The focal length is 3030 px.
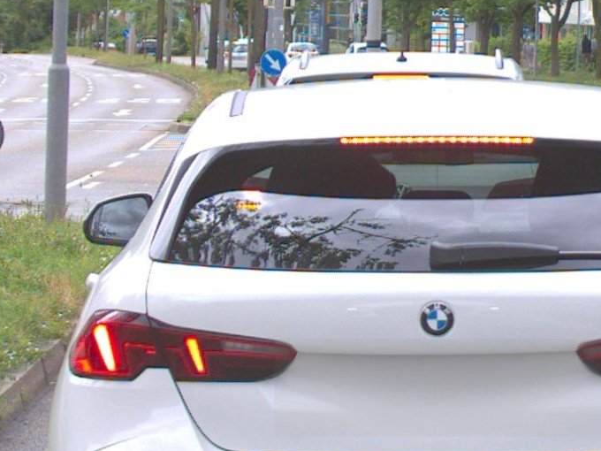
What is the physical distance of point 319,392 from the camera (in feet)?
21.5

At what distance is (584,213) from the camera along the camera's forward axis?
652cm

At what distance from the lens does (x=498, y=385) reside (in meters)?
6.59

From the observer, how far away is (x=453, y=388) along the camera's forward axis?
6.54 m

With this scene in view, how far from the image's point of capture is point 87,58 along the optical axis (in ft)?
74.9

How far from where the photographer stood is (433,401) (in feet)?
21.4
